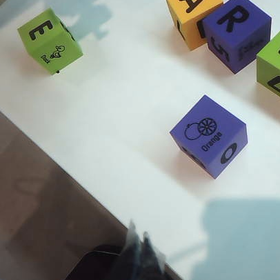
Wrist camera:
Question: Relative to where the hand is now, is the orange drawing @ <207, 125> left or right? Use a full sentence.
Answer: Aligning the TCP with the orange drawing @ <207, 125> requires a shift to the right.

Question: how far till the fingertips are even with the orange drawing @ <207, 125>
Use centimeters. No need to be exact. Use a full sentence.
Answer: Moving straight along its axis, the tool tip reaches the level of the orange drawing @ <207, 125> after 19 cm.

